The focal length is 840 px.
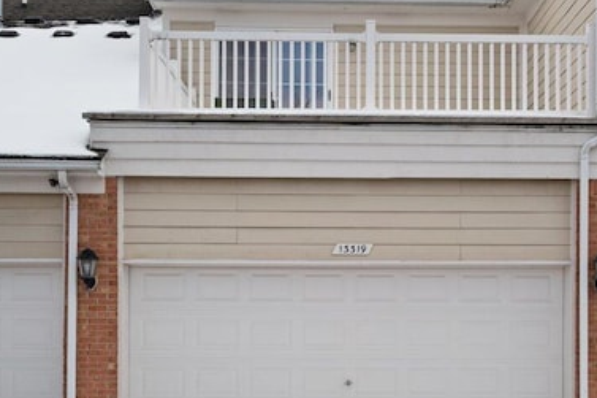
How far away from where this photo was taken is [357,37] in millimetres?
8578

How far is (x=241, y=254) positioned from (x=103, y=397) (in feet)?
6.36

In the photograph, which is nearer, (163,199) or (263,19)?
(163,199)

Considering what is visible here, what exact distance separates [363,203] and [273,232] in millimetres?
969

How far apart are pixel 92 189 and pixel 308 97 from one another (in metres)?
4.08

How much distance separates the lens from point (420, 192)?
8.60 metres

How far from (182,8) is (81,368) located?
5629 mm

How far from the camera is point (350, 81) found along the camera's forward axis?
39.3 feet

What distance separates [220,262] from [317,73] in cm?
421

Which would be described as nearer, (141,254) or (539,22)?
(141,254)

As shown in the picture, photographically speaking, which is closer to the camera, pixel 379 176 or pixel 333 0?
pixel 379 176

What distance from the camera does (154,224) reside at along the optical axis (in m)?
8.71

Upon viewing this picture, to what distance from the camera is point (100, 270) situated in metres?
8.60

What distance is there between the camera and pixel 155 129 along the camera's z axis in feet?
28.0

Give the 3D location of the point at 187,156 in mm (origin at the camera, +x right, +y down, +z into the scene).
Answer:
(-1104, -428, 8569)

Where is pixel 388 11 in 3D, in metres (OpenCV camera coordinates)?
(1.30, -2.69, 12.07)

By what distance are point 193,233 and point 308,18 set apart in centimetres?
466

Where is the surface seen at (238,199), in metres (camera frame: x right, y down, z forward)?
(-0.61, 0.00, 8.68)

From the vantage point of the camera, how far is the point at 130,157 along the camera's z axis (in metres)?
8.58

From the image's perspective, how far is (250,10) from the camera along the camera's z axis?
12043mm

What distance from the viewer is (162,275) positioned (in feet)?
28.9
